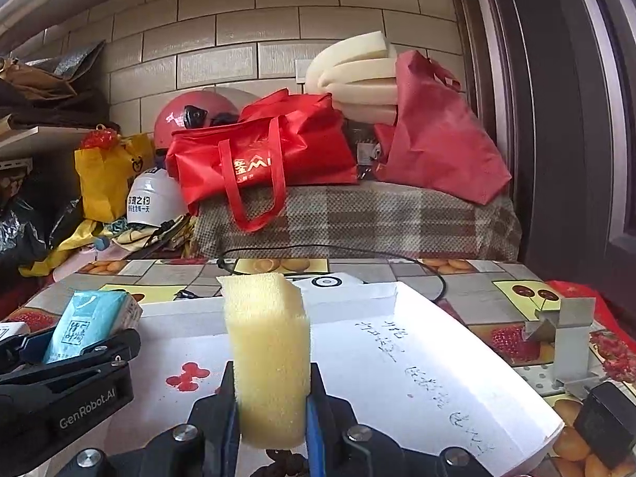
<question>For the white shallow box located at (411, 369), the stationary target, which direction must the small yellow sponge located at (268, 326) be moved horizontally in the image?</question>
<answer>right</answer>
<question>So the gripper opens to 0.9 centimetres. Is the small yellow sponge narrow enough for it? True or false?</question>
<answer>False.</answer>
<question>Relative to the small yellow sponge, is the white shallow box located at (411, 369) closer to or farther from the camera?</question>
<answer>farther</answer>
